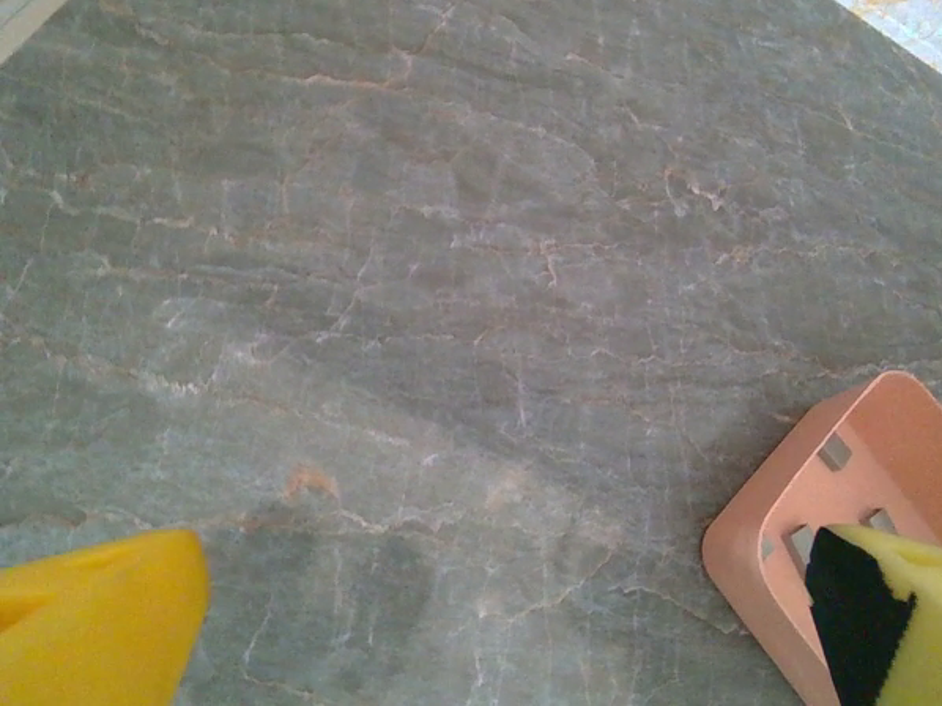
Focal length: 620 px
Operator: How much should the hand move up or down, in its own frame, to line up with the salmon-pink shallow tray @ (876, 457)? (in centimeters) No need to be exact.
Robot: down: 12 centimeters
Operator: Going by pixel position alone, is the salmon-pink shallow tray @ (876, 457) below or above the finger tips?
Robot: above
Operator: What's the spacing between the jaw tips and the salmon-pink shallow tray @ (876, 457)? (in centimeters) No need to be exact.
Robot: 29 centimeters
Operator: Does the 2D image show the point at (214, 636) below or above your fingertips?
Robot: below
